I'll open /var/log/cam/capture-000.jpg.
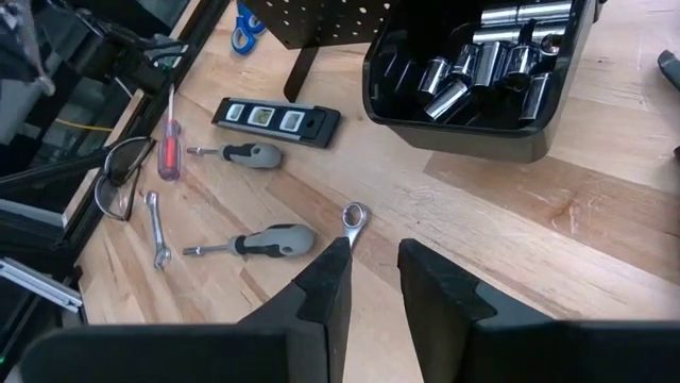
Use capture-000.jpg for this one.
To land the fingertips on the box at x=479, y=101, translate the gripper 2.8 inches right, 1.3 inches up and 4.8 inches forward.
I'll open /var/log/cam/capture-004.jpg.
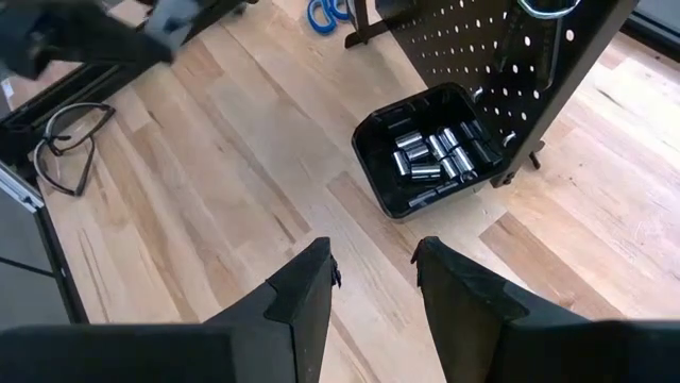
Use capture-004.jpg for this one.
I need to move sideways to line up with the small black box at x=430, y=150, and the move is 2.8 inches right.
